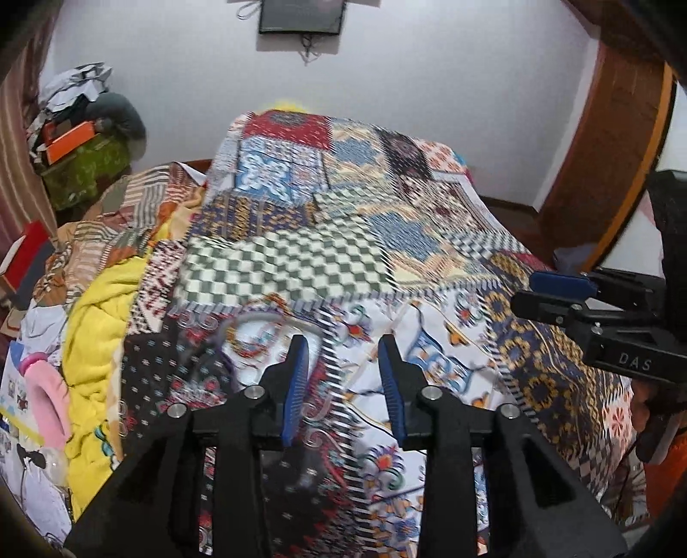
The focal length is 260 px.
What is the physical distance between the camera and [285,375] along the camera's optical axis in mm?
91

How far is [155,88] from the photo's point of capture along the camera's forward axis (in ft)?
2.88

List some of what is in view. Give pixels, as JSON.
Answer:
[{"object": "wooden door", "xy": [609, 142]}, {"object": "yellow blanket", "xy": [102, 326]}]

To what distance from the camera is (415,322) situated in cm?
27.4

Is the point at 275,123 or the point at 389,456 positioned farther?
the point at 275,123

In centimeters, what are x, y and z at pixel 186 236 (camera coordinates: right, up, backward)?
(-29.2, 7.3, -42.1)

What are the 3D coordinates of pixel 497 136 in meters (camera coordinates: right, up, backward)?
(1.063, 0.973, -1.422)

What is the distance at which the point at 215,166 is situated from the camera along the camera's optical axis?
0.53 meters

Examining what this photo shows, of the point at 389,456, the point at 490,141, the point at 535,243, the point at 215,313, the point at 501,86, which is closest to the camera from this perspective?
the point at 389,456

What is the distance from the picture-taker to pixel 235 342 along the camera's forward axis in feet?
0.74

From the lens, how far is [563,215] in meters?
1.50

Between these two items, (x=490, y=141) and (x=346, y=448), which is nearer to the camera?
(x=346, y=448)

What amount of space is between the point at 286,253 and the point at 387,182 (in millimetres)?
401

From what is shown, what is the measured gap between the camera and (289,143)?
591 mm

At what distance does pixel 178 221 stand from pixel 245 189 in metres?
0.16

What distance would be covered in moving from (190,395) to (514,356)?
365 mm

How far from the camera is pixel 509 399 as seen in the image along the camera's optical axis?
0.23 meters

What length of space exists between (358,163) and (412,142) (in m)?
0.27
